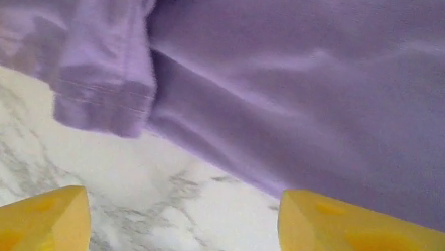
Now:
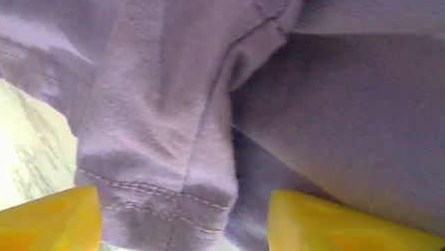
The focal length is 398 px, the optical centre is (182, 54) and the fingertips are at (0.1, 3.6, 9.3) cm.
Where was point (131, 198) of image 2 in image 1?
[90, 94]
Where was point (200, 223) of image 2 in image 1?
[132, 106]
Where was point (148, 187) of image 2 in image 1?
[102, 88]
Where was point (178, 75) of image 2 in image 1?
[119, 1]
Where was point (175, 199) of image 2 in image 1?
[118, 94]
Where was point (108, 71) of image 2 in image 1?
[80, 6]
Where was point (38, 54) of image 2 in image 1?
[33, 42]
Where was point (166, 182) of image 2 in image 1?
[112, 82]
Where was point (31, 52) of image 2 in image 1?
[28, 42]
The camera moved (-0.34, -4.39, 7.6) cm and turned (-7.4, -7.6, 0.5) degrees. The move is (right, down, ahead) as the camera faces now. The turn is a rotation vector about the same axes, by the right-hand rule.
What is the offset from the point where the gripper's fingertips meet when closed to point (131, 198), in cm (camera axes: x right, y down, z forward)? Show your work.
Match in image 1: (90, 94)
Lens distortion: small
Corrected for the turn = (90, 94) rotated by (7.4, 7.6, -0.5) degrees = (145, 43)
Shift in y = 43 − 198 = -155 px
Pixels from centre = 43 − 54 = -11 px
Depth = (focal length × move down − pixels from centre × move ahead) ÷ shift = (398 × (-4.39) − (-11) × 7.6) ÷ (-155) = (-1747.22 − (-83.6)) ÷ (-155) = -1663.62 ÷ (-155) = 10.7 cm
Right of the camera = (x − centre x) × depth ÷ focal length = (131 − 182) × 10.7 ÷ 398 = -1.4 cm
Down from the camera = (y − centre y) × depth ÷ focal length = (198 − 54) × 10.7 ÷ 398 = 3.9 cm
From the fingertips = (right, down, depth) − fingertips = (-1.4, 3.9, 10.7) − (0.1, 3.6, 9.3) = (-1.5, 0.3, 1.4) cm
Would closing now pinch that exact spot? maybe
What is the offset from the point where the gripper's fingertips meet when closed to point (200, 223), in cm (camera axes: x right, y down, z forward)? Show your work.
Match in image 1: (132, 106)
Lens distortion: small
Corrected for the turn = (132, 106) rotated by (7.4, 7.6, -0.5) degrees = (186, 54)
Shift in y = 54 − 223 = -169 px
Pixels from centre = 54 − 54 = 0 px
Depth = (focal length × move down − pixels from centre × move ahead) ÷ shift = (398 × (-4.39) − 0 × 7.6) ÷ (-169) = (-1747.22 − 0) ÷ (-169) = -1747.22 ÷ (-169) = 10.3 cm
Right of the camera = (x − centre x) × depth ÷ focal length = (200 − 182) × 10.3 ÷ 398 = 0.5 cm
Down from the camera = (y − centre y) × depth ÷ focal length = (223 − 54) × 10.3 ÷ 398 = 4.4 cm
From the fingertips = (right, down, depth) − fingertips = (0.5, 4.4, 10.3) − (0.1, 3.6, 9.3) = (0.4, 0.8, 1.0) cm
Would closing now pinch that exact spot? maybe
